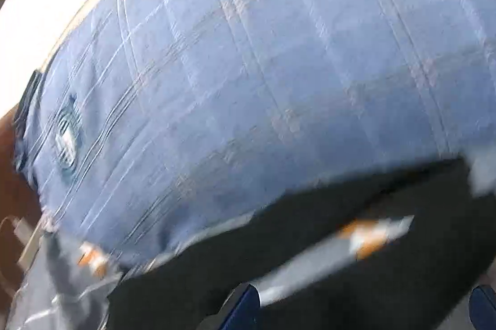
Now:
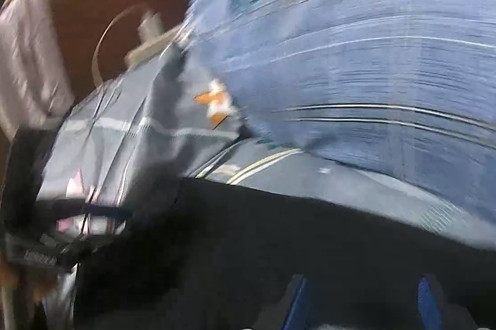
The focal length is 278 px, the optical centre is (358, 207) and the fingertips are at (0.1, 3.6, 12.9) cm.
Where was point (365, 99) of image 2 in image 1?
[163, 189]
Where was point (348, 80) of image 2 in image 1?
[149, 184]
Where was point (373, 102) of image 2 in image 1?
[168, 188]
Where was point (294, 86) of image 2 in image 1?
[126, 211]
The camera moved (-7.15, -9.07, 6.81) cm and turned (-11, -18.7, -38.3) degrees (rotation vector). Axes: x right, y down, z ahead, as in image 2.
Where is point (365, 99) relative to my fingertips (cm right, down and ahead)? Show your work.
Same point in image 1: (163, 189)
Lens distortion: too large to triangulate
Depth by eye ≈ 25.2 cm
Right of the camera ≈ 0.6 cm
Down from the camera ≈ -10.4 cm
From the fingertips = (right, down, depth) − fingertips = (0.6, -10.4, 25.2) − (0.1, 3.6, 12.9) = (0.5, -14.0, 12.3) cm
Between the fingers? no
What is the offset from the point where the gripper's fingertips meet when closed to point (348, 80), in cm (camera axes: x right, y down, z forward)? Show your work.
Same point in image 1: (149, 184)
Lens distortion: too large to triangulate
Depth by eye ≈ 25.2 cm
Right of the camera ≈ -1.0 cm
Down from the camera ≈ -12.4 cm
From the fingertips = (right, down, depth) − fingertips = (-1.0, -12.4, 25.2) − (0.1, 3.6, 12.9) = (-1.1, -16.0, 12.3) cm
Between the fingers? no
